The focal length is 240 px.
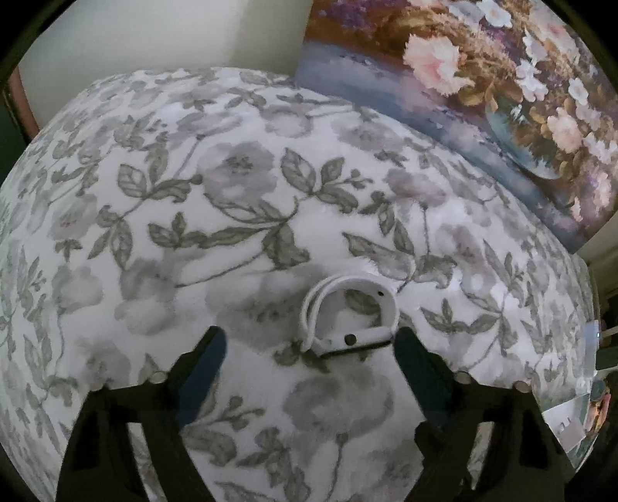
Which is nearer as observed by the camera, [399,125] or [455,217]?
[455,217]

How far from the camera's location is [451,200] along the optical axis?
19.7 centimetres

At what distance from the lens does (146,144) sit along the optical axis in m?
0.168

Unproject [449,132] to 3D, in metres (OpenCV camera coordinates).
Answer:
(0.174, -0.164, 0.220)

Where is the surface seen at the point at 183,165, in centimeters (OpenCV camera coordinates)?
(-10.3, -8.2, 16.4)

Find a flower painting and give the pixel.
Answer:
(483, 97)

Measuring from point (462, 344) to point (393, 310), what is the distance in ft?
0.260

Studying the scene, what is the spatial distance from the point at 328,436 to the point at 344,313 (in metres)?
0.078

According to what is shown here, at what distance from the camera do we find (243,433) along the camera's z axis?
0.107 m

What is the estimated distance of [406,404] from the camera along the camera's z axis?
4.97 inches

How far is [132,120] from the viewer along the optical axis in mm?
179

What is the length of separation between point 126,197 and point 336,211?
17.0 centimetres

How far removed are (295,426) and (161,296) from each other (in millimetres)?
111

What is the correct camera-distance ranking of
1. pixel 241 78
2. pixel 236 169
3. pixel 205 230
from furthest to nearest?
pixel 241 78, pixel 236 169, pixel 205 230

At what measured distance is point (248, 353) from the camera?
125 mm

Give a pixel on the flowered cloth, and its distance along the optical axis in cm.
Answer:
[232, 200], 15.8 cm

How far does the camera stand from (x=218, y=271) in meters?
0.138

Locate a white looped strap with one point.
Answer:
(349, 312)

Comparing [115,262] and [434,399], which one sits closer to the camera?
[434,399]

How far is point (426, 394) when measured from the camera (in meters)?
0.074
